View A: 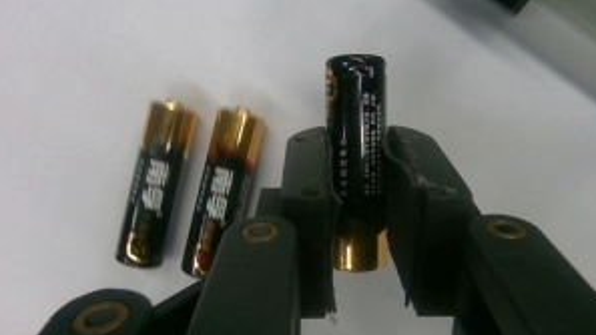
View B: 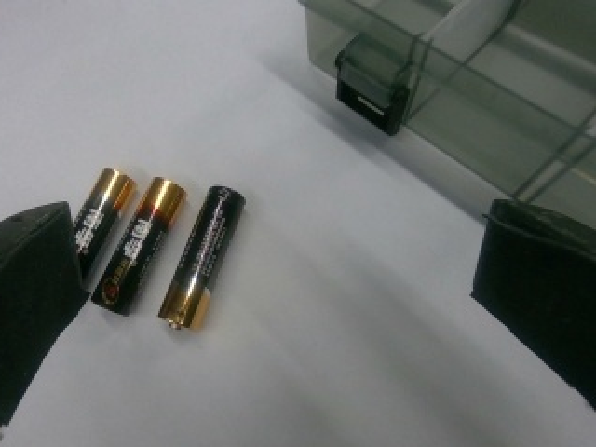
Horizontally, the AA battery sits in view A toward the left.
